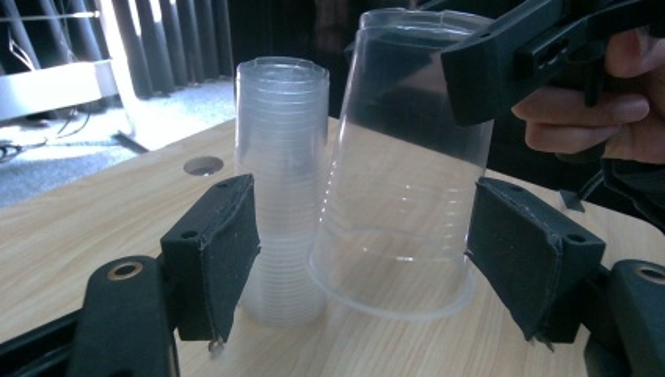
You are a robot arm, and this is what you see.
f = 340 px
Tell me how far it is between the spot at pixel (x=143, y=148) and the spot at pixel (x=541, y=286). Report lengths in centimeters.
185.8 centimeters
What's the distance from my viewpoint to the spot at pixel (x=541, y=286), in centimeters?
7.3 centimeters
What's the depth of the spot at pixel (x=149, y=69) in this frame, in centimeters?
205.2 centimeters
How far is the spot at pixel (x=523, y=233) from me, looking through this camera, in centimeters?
7.9 centimeters
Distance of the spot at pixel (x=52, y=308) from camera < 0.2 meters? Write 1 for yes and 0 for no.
0
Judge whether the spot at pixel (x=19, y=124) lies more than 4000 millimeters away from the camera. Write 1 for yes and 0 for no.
0
